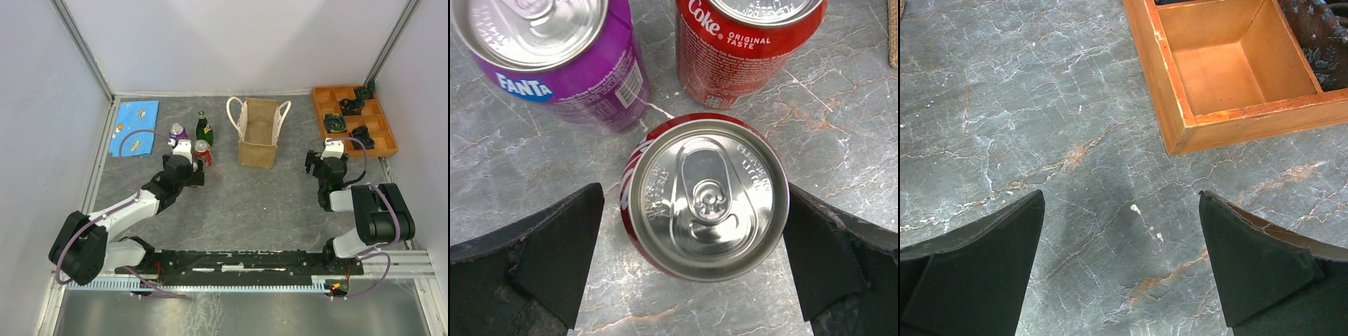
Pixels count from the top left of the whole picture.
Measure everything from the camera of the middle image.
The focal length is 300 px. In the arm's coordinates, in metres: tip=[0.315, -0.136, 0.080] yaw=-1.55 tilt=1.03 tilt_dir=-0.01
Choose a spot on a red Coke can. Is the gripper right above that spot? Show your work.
Red Coke can: pixel (751, 36)
Going straight down, the gripper lands at: (689, 189)
Offset right in the image ≈ 0.022 m
Offset up in the image ≈ 0.057 m
Image right, in the arm's axes = (cos(yaw), sin(yaw)) = (cos(-1.55), sin(-1.55)) = (0.021, -1.000)
Image up, in the arm's axes = (-sin(yaw), cos(yaw)) = (1.000, 0.021)
Move = offset right · image right + offset up · image up = 0.022 · (0.021, -1.000) + 0.057 · (1.000, 0.021) = (0.057, -0.021) m
Goal = tip + move = (0.315, -0.136) + (0.057, -0.021) = (0.372, -0.157) m
Distance to move = √(0.057² + (-0.021)²) = 0.061 m
Lined up (within 0.02 m)? 0.061 ≥ 0.02, so no
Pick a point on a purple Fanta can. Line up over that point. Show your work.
Purple Fanta can: pixel (551, 44)
Going straight down, the gripper lands at: (689, 189)
Offset right in the image ≈ -0.050 m
Offset up in the image ≈ 0.050 m
Image right, in the arm's axes = (cos(yaw), sin(yaw)) = (cos(-1.55), sin(-1.55)) = (0.021, -1.000)
Image up, in the arm's axes = (-sin(yaw), cos(yaw)) = (1.000, 0.021)
Move = offset right · image right + offset up · image up = -0.050 · (0.021, -1.000) + 0.050 · (1.000, 0.021) = (0.049, 0.051) m
Goal = tip + move = (0.315, -0.136) + (0.049, 0.051) = (0.364, -0.085) m
Distance to move = √(0.049² + 0.051²) = 0.071 m
Already lined up (within 0.02 m)? 0.071 ≥ 0.02, so no
